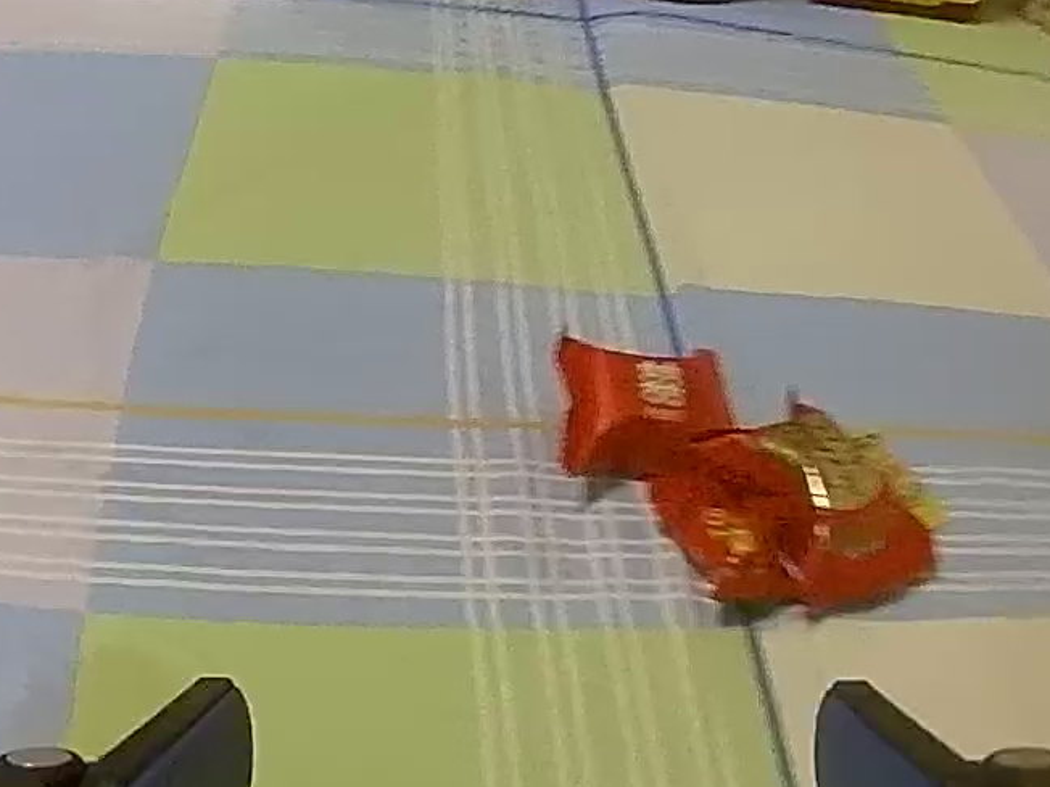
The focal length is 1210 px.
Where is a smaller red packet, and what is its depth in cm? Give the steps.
Location: (635, 411)
Edge pixels: (640, 475), (643, 354)
Span in the image = √((643 - 640)² + (475 - 354)²) = 121 px
Physical span ≈ 3.5 cm
Depth = focal length · physical span / span in the image = 1210 · 3.5 / 121 = 35.0 cm
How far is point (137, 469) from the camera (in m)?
0.331
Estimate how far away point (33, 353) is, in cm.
35.6
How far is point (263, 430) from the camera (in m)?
0.350
